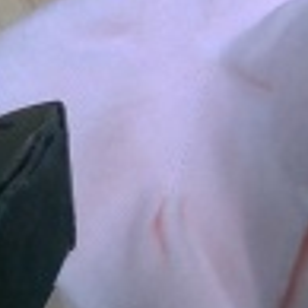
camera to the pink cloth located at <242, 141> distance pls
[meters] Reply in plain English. From the lens, the pink cloth located at <242, 141> is about 0.121 m away.
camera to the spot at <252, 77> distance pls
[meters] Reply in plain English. From the lens, the spot at <252, 77> is about 0.123 m away.
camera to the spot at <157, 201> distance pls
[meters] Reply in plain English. From the lens, the spot at <157, 201> is about 0.129 m away.
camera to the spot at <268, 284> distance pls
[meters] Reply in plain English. From the lens, the spot at <268, 284> is about 0.111 m away.
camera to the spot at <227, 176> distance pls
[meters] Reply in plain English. From the lens, the spot at <227, 176> is about 0.124 m away.
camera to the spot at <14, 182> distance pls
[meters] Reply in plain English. From the lens, the spot at <14, 182> is about 0.077 m away.
